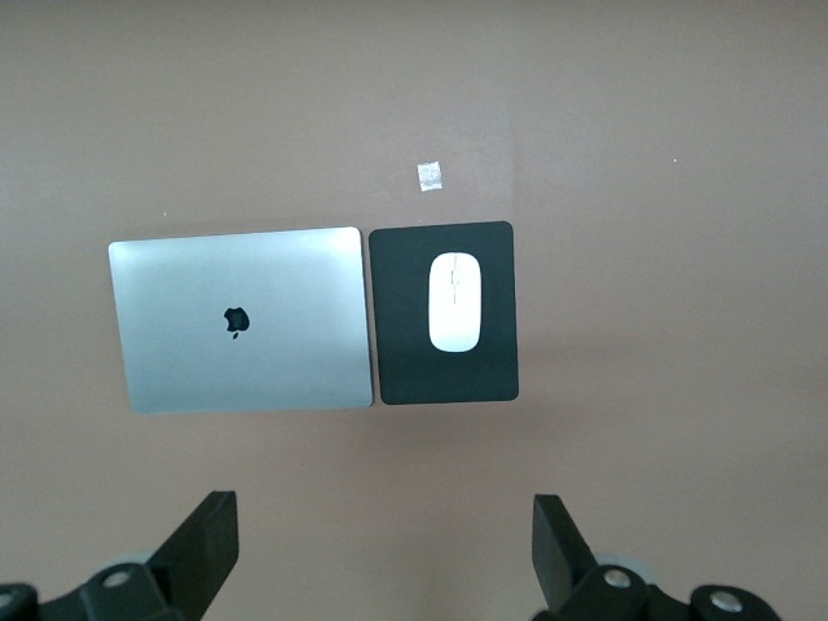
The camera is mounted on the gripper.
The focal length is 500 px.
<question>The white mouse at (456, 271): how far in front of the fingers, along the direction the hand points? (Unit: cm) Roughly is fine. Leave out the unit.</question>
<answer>41</answer>
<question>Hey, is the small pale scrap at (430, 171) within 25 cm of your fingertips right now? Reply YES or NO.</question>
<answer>NO</answer>
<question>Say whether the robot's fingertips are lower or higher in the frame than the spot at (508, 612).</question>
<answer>higher</answer>
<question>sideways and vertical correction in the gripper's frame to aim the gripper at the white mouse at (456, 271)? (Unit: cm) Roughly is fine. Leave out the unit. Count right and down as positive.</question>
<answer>5, -8</answer>
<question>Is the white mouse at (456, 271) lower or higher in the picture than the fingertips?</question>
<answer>higher</answer>
